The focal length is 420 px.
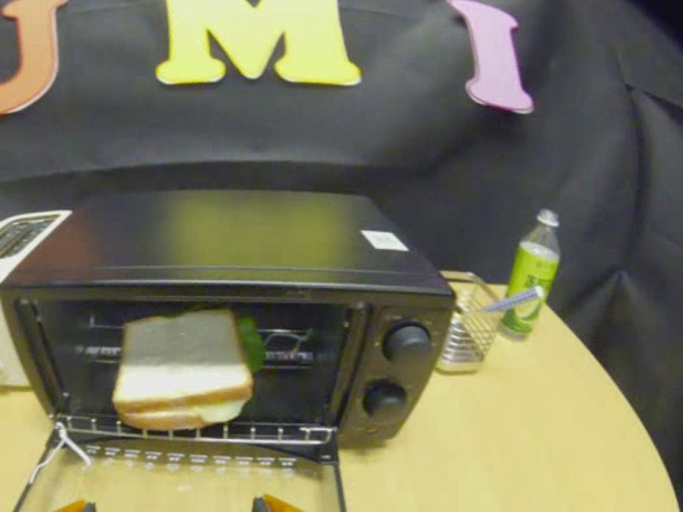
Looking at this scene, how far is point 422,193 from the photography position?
0.808 metres

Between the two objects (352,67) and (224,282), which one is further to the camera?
(352,67)

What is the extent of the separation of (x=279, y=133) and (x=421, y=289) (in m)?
0.519

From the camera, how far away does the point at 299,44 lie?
2.175ft

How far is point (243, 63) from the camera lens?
25.49 inches

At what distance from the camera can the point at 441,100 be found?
75.3cm

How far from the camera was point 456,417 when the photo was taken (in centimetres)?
41.3

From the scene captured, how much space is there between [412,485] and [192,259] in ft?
0.942

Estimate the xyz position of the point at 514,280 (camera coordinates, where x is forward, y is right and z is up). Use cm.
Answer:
(57.8, 25.9, -2.4)

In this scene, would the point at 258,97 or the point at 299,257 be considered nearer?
the point at 299,257

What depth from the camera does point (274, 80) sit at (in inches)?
26.42

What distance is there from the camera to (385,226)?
1.308ft

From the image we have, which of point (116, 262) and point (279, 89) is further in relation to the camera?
point (279, 89)

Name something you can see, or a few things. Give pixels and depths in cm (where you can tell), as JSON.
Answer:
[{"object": "metal basket", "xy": [471, 323], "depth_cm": 50.3}, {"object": "green bottle", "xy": [532, 274], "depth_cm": 54.9}, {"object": "toaster oven", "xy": [233, 310]}, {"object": "wire rack", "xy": [193, 430]}, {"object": "pale wooden table", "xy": [506, 491], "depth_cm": 32.3}, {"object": "sandwich", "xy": [183, 369], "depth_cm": 28.1}]

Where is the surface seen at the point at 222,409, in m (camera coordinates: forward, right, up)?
(0.280, -0.084, -0.130)

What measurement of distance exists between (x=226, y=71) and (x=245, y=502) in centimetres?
70.9

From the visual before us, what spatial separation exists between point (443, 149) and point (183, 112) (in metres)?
0.481

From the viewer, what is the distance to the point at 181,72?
0.621 metres
